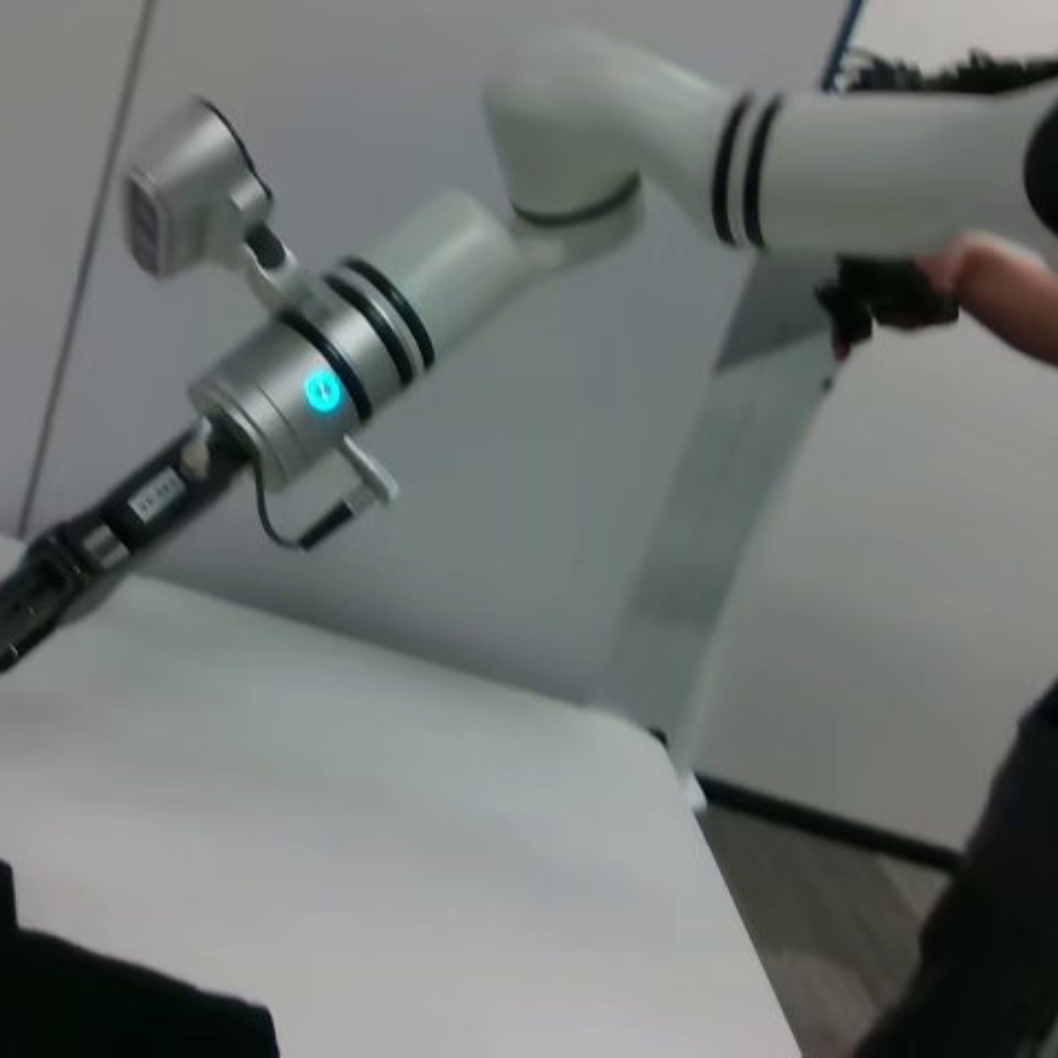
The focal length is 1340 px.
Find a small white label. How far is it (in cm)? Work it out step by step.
Position in the image: (166, 486)
Edge pixels: (137, 513), (178, 476)
Apparent span = √((178 - 137)² + (513 - 476)²) = 55 px
True span ≈ 2.2 cm
Depth = focal length · true span / apparent span = 1340 · 2.2 / 55 = 53.6 cm
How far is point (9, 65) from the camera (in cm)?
78.0
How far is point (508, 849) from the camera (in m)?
0.602
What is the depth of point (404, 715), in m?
0.730
